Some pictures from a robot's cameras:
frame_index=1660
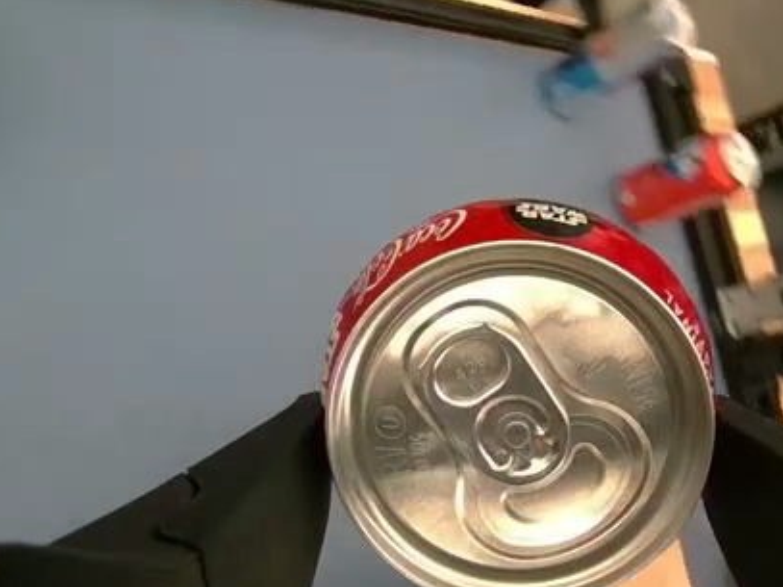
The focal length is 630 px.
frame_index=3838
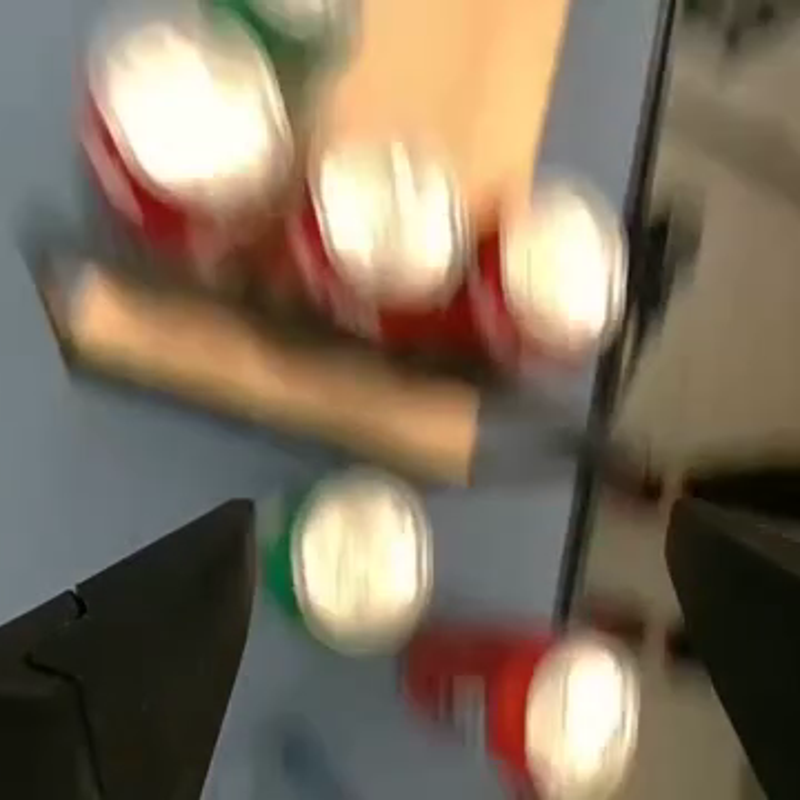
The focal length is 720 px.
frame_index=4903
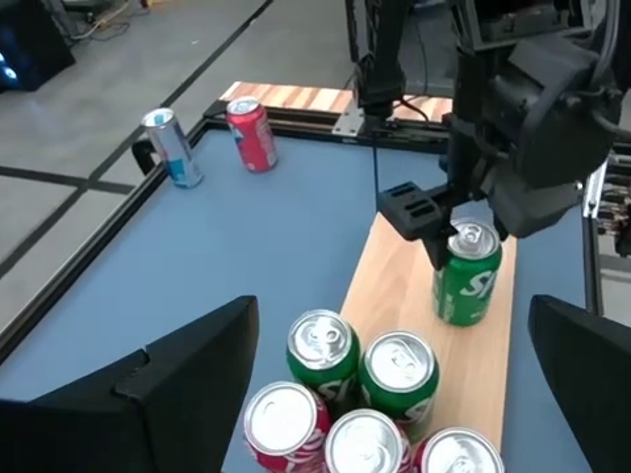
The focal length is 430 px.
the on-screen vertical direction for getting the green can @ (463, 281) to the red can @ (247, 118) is up
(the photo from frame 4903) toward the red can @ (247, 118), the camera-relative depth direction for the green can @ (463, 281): farther
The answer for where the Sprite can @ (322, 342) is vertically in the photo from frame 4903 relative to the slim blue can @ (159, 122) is down.
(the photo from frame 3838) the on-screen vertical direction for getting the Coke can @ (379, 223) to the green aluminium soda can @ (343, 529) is down
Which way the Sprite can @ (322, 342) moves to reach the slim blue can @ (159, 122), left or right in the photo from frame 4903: left.
